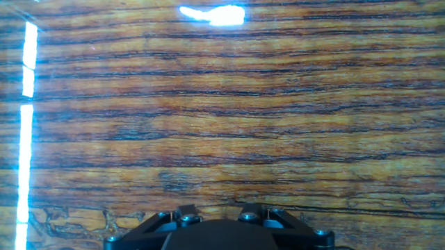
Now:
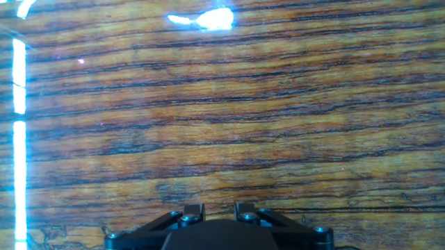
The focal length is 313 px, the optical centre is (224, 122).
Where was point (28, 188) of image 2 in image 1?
[34, 168]
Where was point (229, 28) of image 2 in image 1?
[241, 22]
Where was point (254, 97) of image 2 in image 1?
[260, 93]
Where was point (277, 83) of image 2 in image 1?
[284, 80]
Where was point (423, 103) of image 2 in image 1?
[429, 110]
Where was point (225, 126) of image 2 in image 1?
[230, 119]
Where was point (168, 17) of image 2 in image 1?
[181, 8]
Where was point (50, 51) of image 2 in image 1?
[63, 34]
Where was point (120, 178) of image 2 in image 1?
[124, 164]
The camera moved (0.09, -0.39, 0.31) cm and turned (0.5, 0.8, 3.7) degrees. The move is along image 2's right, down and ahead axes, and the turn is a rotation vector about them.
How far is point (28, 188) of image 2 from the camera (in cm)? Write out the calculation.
Match in image 1: (34, 168)
Lens distortion: small
Corrected for the turn = (34, 168) rotated by (-0.5, -0.8, -3.7) degrees = (31, 184)
Shift in y = 184 - 188 = -4 px, too small to triangulate
Depth by eye ≈ 30.2 cm
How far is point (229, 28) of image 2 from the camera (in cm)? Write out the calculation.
Match in image 1: (241, 22)
Lens distortion: small
Corrected for the turn = (241, 22) rotated by (-0.5, -0.8, -3.7) degrees = (230, 24)
Shift in y = 24 - 28 = -4 px, too small to triangulate
Depth by eye ≈ 29.8 cm
